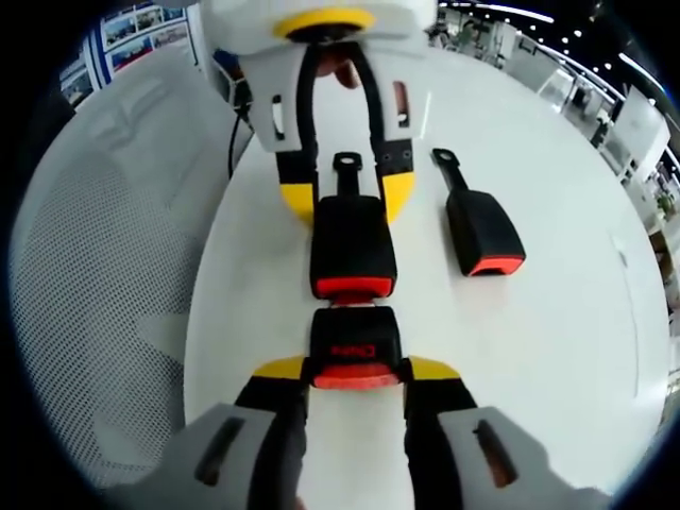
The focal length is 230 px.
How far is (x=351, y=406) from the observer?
0.114 metres

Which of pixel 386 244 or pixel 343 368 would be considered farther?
pixel 386 244

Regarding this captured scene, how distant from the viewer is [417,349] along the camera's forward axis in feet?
0.424

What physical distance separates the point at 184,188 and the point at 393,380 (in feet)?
0.792

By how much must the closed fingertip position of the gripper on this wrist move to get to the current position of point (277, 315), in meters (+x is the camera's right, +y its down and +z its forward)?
(-0.050, -0.025, 0.015)

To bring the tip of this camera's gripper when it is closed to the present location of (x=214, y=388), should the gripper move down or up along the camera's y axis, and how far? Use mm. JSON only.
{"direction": "down", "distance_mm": 26}

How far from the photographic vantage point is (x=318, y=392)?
0.117m

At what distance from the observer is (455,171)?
196 mm

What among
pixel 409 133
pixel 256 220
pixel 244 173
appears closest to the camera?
pixel 409 133

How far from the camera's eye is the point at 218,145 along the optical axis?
21.4 cm

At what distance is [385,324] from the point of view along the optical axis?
119 millimetres

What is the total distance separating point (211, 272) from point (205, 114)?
19.9cm

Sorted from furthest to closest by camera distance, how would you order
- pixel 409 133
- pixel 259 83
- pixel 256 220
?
pixel 256 220 > pixel 409 133 > pixel 259 83

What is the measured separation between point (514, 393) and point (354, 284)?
0.479 ft

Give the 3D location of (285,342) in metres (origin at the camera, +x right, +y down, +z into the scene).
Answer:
(-0.040, 0.053, 0.132)

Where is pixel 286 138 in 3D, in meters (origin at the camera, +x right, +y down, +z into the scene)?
(-0.034, -0.067, 0.108)

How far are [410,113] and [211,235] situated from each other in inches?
7.05

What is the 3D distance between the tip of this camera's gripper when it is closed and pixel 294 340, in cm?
4.0

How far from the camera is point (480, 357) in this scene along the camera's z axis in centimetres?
12.3

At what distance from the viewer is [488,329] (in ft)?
0.434

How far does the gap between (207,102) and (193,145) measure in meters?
0.069

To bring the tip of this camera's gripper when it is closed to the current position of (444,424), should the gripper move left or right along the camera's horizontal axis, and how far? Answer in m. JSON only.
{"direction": "right", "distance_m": 0.025}

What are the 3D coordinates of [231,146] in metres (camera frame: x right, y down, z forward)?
(-0.146, -0.142, 0.227)

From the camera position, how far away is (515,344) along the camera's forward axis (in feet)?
0.409

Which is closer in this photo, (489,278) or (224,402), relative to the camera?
(224,402)

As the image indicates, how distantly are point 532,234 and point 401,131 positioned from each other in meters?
0.178

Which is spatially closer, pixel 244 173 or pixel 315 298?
pixel 315 298
